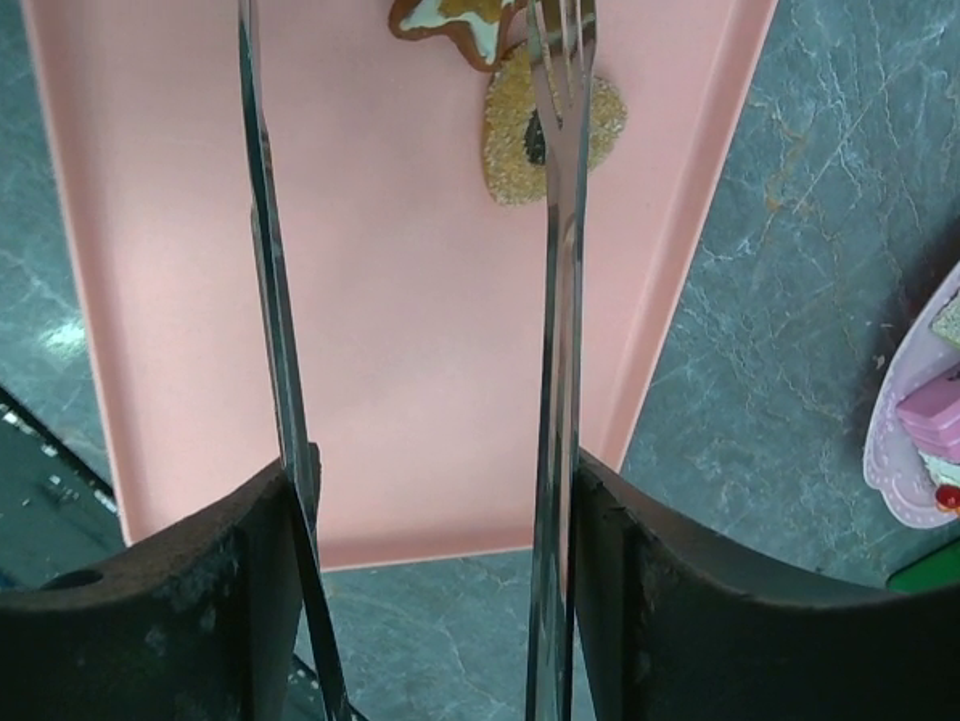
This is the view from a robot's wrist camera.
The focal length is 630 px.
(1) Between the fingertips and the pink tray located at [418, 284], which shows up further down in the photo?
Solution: the fingertips
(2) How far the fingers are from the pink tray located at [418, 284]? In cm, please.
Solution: 10cm
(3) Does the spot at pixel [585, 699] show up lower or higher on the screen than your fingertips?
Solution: lower
